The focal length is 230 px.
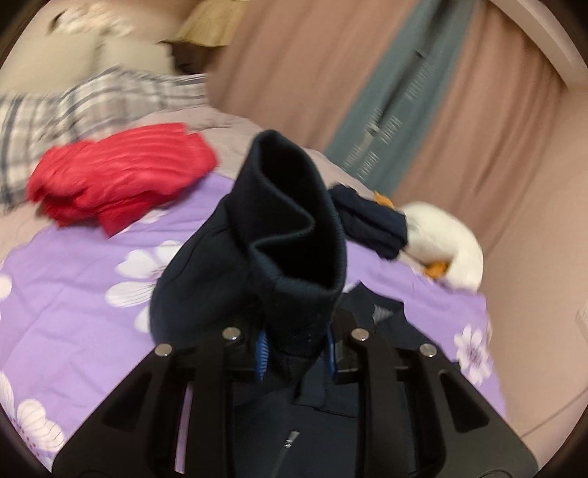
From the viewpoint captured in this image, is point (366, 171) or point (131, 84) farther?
point (366, 171)

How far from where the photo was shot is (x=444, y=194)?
1.204m

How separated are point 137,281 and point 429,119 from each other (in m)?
1.490

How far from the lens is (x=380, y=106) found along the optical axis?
1.077 meters

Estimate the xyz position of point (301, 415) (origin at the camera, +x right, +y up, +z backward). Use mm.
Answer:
(11, -293, -280)

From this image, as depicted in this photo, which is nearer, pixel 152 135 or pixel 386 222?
pixel 152 135

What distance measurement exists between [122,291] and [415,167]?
145.7cm

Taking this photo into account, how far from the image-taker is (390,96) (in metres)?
1.056

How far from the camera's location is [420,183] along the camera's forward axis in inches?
48.22

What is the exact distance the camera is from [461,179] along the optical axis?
44.14 inches

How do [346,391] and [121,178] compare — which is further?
[121,178]

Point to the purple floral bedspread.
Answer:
[74,294]

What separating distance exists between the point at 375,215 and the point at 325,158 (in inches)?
27.74

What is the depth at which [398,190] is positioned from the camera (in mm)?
1291

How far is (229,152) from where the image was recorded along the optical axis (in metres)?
0.920

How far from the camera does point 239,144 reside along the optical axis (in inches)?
40.02

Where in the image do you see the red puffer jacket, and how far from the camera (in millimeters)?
(121,173), 404 millimeters

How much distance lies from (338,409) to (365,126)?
128.2 centimetres

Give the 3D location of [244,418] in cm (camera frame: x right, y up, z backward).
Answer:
(-7.4, -27.0, -24.6)

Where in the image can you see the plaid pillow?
(92,103)
